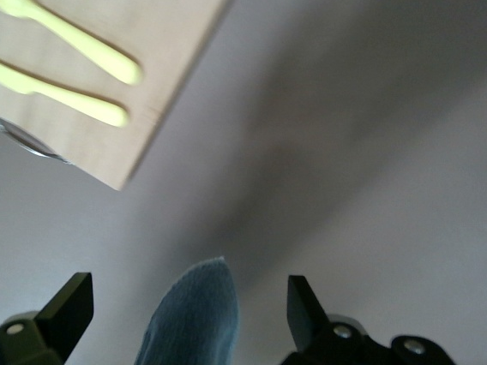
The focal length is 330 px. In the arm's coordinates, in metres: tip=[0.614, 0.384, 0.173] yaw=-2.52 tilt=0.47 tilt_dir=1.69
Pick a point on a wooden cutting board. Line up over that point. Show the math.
Wooden cutting board: at (156, 8)
Going straight down, the gripper lands at: (245, 131)
Offset right in the image ≈ -0.074 m
Offset up in the image ≈ 0.107 m
Image right, in the arm's axes = (cos(yaw), sin(yaw)) = (cos(-2.52), sin(-2.52)) = (-0.813, -0.582)
Image up, in the arm's axes = (-sin(yaw), cos(yaw)) = (0.582, -0.813)
Move = offset right × image right + offset up × image up = -0.074 × (-0.813, -0.582) + 0.107 × (0.582, -0.813) = (0.122, -0.044) m
New position = tip + move = (0.614, 0.384) + (0.122, -0.044) = (0.736, 0.340) m
Distance to move = √(0.122² + (-0.044)²) = 0.130 m
Lined up to begin with (within 0.02 m)? 0.130 ≥ 0.02, so no
